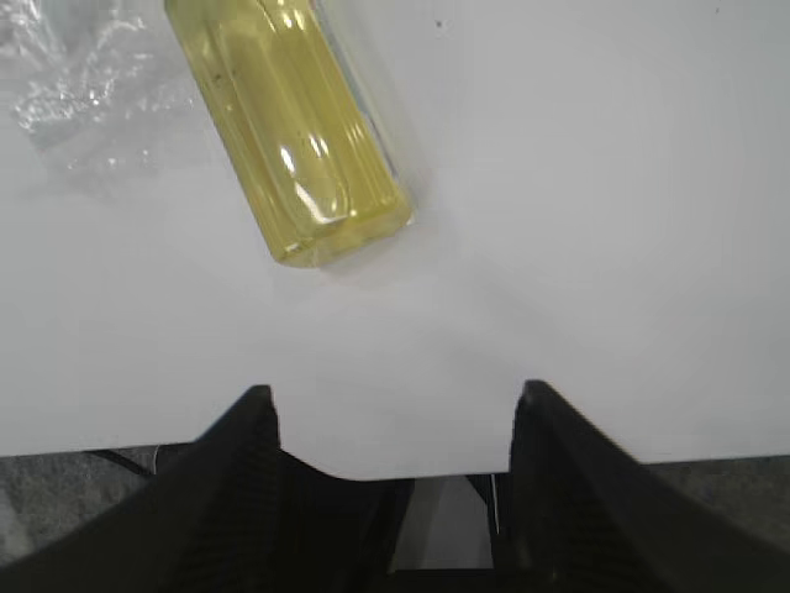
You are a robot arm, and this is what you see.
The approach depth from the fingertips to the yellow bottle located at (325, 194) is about 134 mm.
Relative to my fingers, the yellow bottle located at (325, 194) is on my left.
